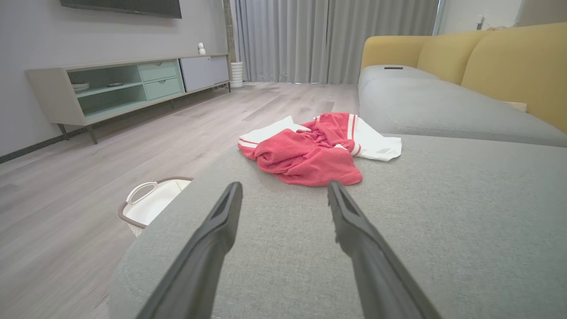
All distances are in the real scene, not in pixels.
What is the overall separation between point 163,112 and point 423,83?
7.378ft

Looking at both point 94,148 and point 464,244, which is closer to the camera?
point 464,244

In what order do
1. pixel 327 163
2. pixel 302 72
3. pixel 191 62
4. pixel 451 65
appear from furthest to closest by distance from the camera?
pixel 302 72 > pixel 191 62 > pixel 451 65 > pixel 327 163

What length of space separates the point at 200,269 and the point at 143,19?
2858 mm

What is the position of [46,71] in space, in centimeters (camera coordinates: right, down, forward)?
(-148.1, -61.3, 125.9)

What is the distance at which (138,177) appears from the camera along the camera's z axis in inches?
43.29

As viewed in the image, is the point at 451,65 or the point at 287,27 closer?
the point at 451,65

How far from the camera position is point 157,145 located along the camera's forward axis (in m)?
1.460

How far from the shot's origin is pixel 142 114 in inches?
84.28

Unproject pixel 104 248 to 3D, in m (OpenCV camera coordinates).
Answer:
(-0.599, 0.266, 0.699)

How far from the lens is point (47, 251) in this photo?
0.684 m

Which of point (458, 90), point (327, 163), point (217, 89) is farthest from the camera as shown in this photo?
point (217, 89)

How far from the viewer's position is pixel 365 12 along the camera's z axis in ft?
10.390

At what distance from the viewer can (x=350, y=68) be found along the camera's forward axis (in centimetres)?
358.9

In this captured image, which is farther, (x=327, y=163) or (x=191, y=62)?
(x=191, y=62)

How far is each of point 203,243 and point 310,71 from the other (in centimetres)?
412.6

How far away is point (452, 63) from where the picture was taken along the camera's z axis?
1.559 meters

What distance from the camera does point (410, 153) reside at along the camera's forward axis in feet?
1.283

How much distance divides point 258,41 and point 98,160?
340.3 centimetres

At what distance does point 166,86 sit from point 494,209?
237.7 centimetres

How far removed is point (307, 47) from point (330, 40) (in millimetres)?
388

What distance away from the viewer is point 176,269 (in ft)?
0.200

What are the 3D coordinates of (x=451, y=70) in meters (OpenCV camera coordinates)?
(1.253, -0.739, 1.564)
